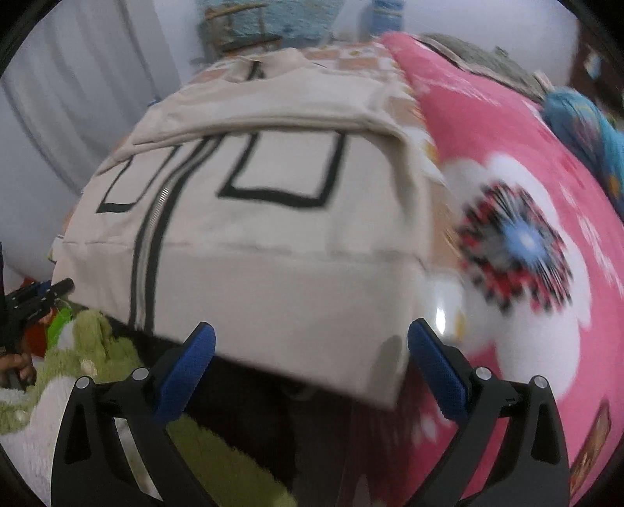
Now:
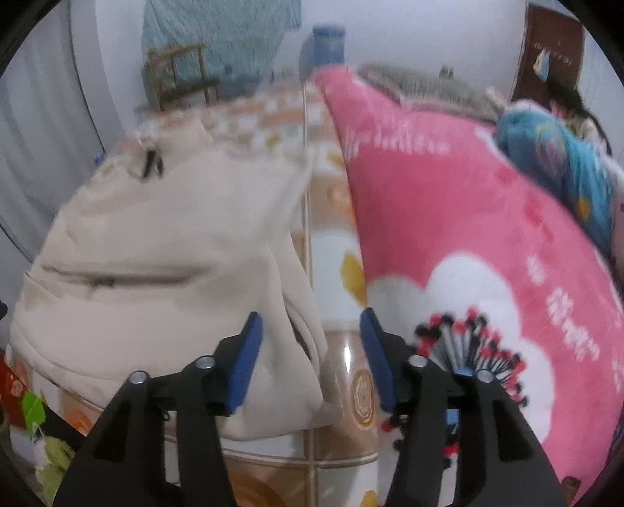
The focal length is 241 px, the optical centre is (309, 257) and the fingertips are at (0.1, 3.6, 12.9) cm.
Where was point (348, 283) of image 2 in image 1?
[428, 155]
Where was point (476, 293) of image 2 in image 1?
[523, 180]
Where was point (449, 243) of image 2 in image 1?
[501, 148]
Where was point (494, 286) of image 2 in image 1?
[536, 184]
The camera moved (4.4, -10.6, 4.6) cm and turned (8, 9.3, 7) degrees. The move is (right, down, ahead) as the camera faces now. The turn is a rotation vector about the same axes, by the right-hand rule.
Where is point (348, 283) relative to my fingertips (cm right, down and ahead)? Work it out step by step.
Match in image 1: (428, 155)
Lens distortion: too large to triangulate
Estimated depth: about 19.3 cm
Right of the camera = (x - centre x) * depth / focal length = (348 - 309) * 19.3 / 241 = 3.1 cm
Down from the camera = (y - centre y) * depth / focal length = (283 - 257) * 19.3 / 241 = 2.1 cm
From the fingertips = (right, down, depth) - fingertips = (3.1, 2.1, 19.3) - (0.1, 3.6, 12.9) = (3.0, -1.5, 6.4) cm
Would the fingertips close on that exact spot? no
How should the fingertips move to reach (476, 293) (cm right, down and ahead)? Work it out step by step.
Match in image 1: (523, 180)
Lens distortion: too large to triangulate
Estimated depth: about 16.0 cm
Right of the camera: about 13.6 cm
Down from the camera: about 2.9 cm
From the fingertips = (right, down, depth) - fingertips = (13.6, 2.9, 16.0) - (0.1, 3.6, 12.9) = (13.5, -0.7, 3.1) cm
Would the fingertips close on that exact spot? no
